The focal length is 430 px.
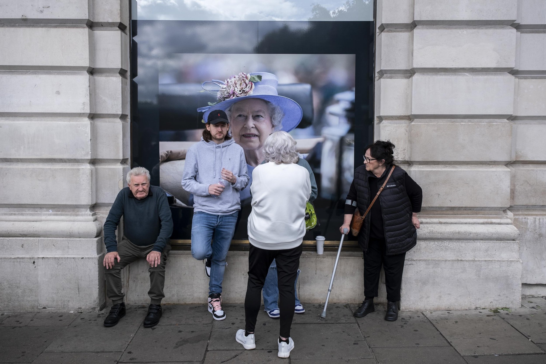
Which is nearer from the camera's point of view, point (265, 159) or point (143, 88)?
point (265, 159)

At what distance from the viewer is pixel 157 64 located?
16.2 feet

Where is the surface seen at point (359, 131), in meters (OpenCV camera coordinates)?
(0.99, -0.58, 4.95)

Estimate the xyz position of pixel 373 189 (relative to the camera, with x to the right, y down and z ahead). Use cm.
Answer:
(99, 7, 429)

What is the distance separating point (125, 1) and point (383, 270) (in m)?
4.05

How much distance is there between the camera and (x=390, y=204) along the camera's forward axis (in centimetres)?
421

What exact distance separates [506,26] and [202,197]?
3628 millimetres

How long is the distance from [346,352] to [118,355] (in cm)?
191

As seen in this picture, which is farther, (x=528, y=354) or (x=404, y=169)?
(x=404, y=169)

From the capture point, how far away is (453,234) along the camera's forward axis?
4566mm

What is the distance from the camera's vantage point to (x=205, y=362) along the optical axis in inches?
138

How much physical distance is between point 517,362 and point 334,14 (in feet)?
12.7

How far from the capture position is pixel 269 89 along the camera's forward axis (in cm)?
494

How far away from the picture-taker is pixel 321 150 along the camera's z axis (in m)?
4.98

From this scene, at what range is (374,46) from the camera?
191 inches

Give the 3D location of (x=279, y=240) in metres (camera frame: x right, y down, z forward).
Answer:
(0.05, 0.45, 3.38)

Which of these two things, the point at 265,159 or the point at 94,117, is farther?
the point at 94,117

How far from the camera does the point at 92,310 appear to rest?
457cm

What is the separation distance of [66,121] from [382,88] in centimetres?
339

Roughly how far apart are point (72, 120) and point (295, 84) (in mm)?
2457

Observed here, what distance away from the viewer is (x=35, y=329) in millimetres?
4121
